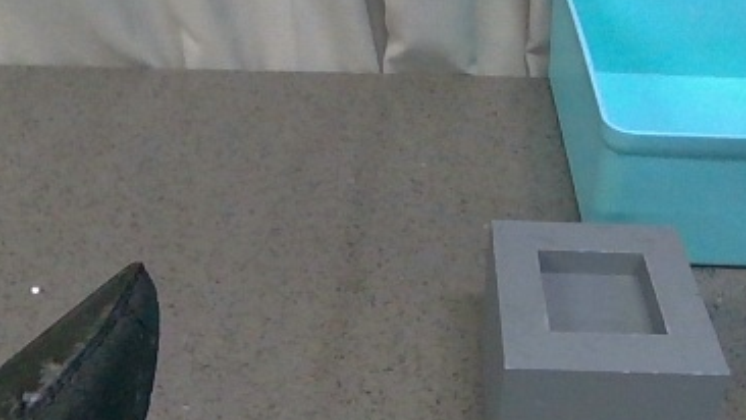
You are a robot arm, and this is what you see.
1. To center the gripper's aim on the box at <604, 361>, which vertical direction in the camera picture?
down
2. Would the box at <604, 361> remain out ahead of the end effector after it moves 86 millimetres forward?
yes
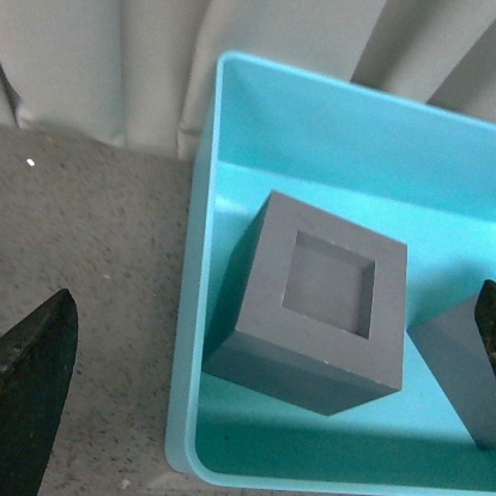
3. Would the box at <482, 199> remain out ahead of the end effector after it moves 600 millimetres forward?
no
